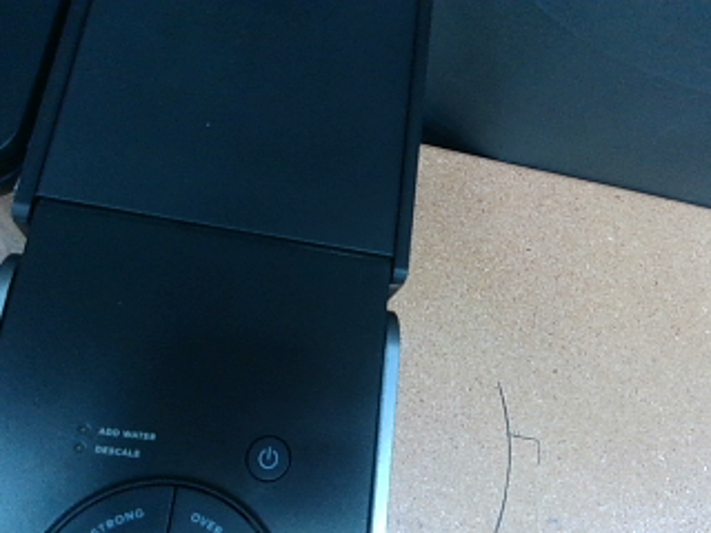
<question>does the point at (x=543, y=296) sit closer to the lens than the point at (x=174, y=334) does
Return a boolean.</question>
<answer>false</answer>
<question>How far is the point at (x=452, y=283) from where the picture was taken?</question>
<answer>553 millimetres</answer>
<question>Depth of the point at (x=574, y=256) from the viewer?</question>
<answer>585 millimetres</answer>
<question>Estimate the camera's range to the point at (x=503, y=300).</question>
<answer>558 millimetres</answer>
